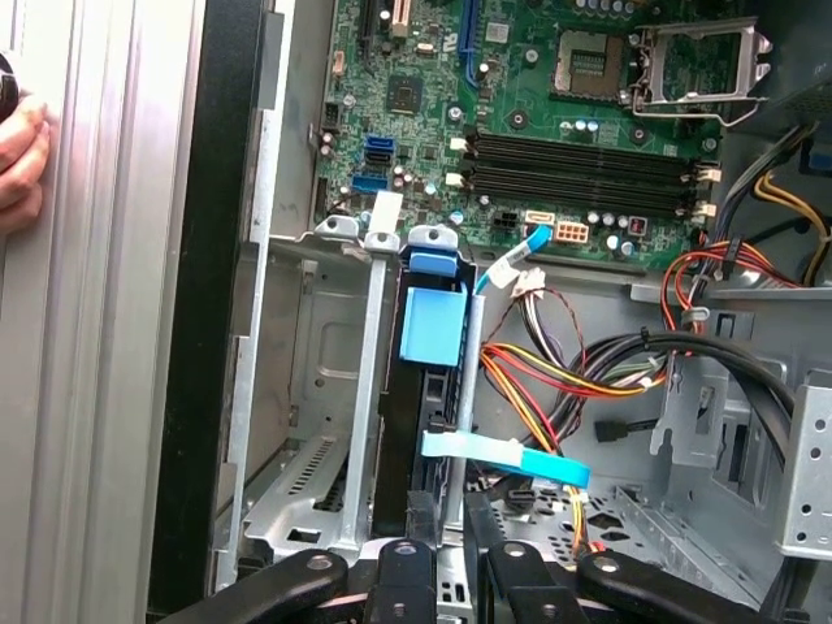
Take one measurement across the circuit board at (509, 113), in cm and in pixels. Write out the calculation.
Actual size ≈ 24.6 cm
Endpoints: (327, 92), (718, 139)
Size in pixels = √((718 − 327)² + (139 − 92)²) = 394 px
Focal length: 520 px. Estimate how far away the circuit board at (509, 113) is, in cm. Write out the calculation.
Distance from the camera = focal length × actual size / size in pixels = 520 × 24.6 / 394 = 32.5 cm
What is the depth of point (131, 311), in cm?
34.8
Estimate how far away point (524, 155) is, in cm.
31.6
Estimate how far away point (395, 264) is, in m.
0.190
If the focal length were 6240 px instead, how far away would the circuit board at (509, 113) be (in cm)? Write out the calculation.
Distance from the camera = focal length × actual size / size in pixels = 6240 × 24.6 / 394 = 389.6 cm
